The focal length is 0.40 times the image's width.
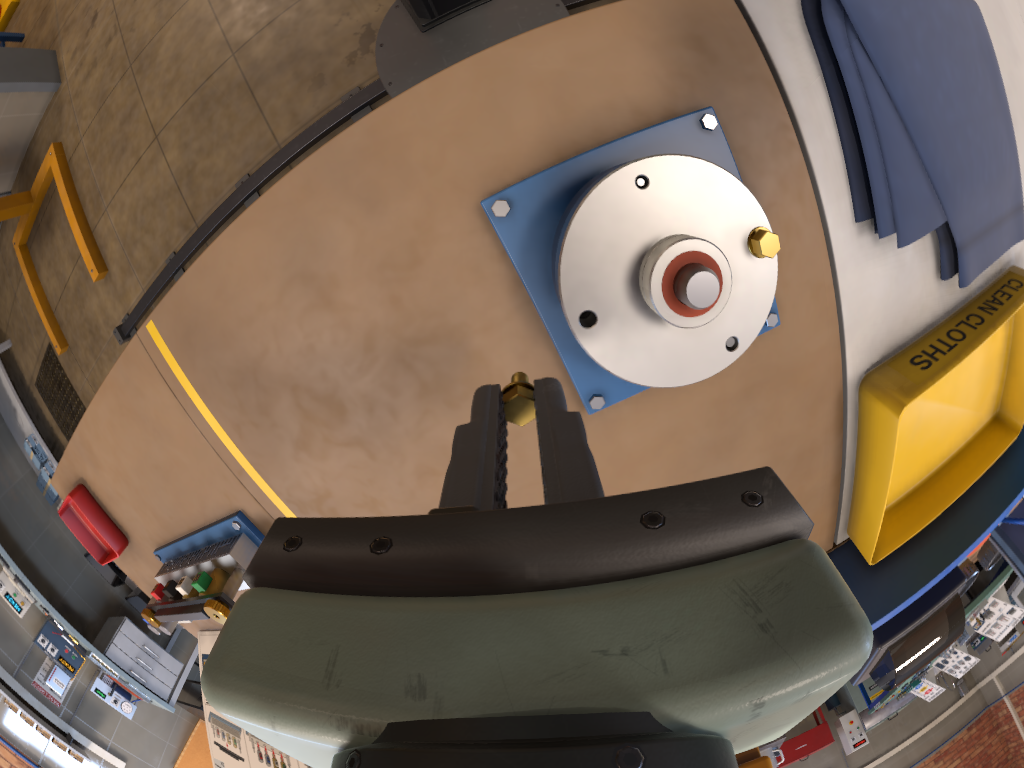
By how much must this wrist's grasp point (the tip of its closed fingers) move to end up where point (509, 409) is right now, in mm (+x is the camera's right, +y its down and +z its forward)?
(-4, 2, -6)

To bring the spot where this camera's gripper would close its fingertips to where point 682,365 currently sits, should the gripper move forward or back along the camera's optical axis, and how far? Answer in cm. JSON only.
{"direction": "forward", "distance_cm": 4.3}

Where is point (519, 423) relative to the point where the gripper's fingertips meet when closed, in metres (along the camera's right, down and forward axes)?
(0.000, 0.008, -0.003)

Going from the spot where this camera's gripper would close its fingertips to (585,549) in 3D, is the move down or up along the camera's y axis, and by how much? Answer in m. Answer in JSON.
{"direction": "down", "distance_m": 0.020}

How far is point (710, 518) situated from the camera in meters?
0.064

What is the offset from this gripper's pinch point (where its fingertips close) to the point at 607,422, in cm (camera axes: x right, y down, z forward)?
(6.4, 2.0, 11.7)

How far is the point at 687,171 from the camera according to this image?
0.534 feet

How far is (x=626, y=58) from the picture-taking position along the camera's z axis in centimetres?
17.6

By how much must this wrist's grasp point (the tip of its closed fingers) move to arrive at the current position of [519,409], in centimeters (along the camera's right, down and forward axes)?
(0.0, 0.2, -0.6)

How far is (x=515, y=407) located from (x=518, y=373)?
28 millimetres

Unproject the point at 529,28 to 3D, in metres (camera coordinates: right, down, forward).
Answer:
(0.035, -0.717, 0.598)

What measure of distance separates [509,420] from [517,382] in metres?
0.016

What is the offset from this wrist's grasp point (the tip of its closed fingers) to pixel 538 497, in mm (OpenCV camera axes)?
(18, 82, 147)

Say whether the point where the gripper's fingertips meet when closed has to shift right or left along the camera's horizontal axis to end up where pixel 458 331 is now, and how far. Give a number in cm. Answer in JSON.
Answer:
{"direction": "left", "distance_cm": 3.7}

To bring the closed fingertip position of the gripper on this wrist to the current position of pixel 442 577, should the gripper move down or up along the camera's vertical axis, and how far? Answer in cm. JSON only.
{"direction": "down", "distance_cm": 2.5}

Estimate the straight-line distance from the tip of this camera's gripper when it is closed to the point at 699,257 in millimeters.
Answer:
105

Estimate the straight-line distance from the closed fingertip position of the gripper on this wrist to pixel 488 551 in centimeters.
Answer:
10.0

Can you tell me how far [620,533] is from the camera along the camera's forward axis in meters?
0.066

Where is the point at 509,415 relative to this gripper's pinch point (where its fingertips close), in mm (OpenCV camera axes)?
(-4, 5, -4)
